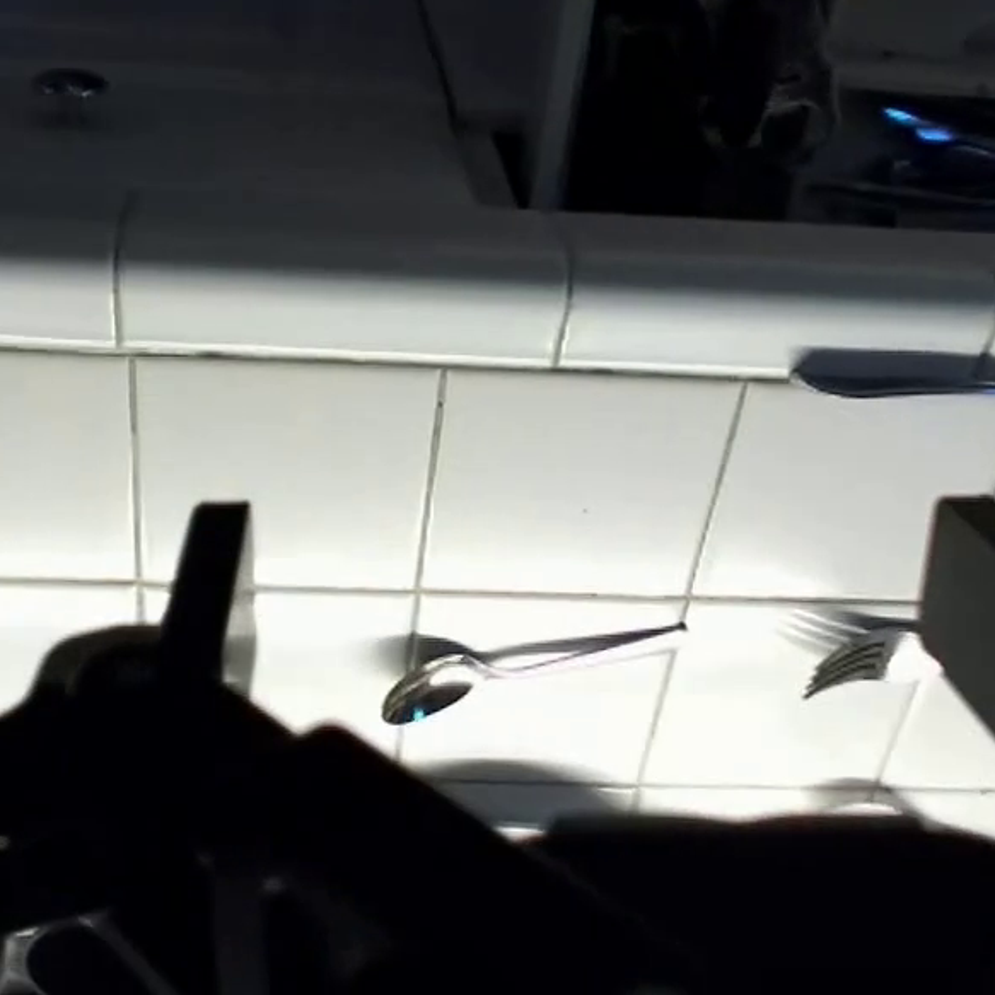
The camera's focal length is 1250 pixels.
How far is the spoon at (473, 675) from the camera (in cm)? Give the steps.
Physical size ~ 10.7 cm
Edge pixels: (385, 700), (635, 630)
Size in pixels = sqrt((635 - 385)**2 + (700 - 630)**2) = 260 px
Depth = focal length * physical size / size in pixels = 1250 * 10.7 / 260 = 51.4 cm
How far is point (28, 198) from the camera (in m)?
0.46
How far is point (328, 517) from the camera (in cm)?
48.3
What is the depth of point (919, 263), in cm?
44.9
